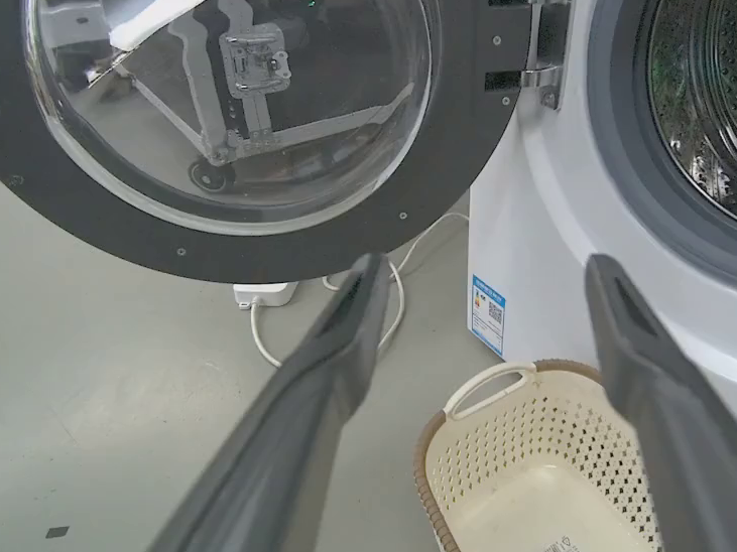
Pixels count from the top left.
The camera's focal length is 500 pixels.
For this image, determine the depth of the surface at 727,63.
594 millimeters.
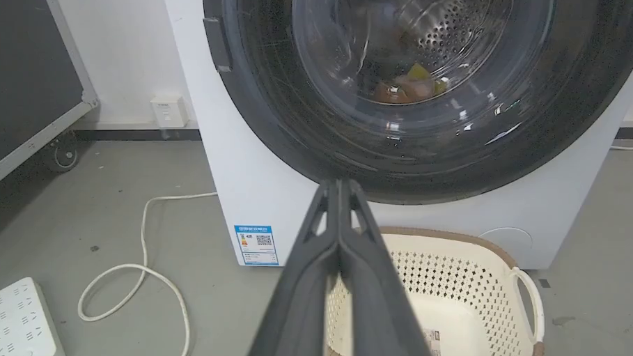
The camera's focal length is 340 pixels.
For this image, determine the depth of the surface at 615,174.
873 millimeters.
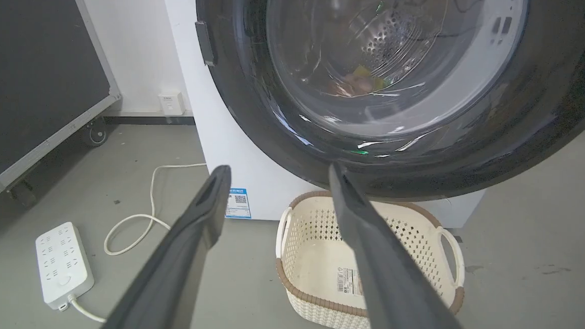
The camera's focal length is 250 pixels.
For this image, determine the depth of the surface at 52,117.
751 millimeters.
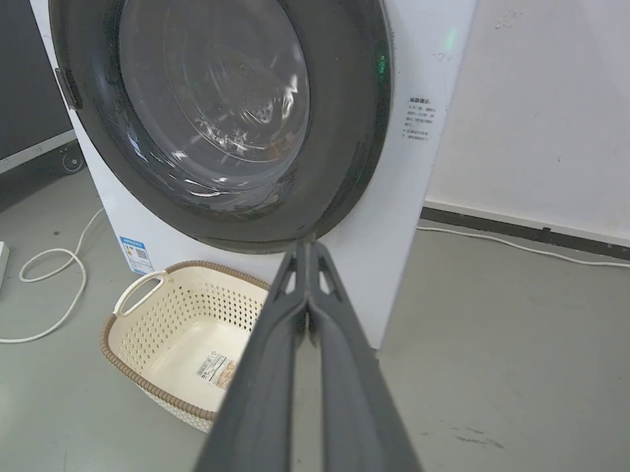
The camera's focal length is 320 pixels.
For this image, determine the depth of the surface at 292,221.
459 millimeters.
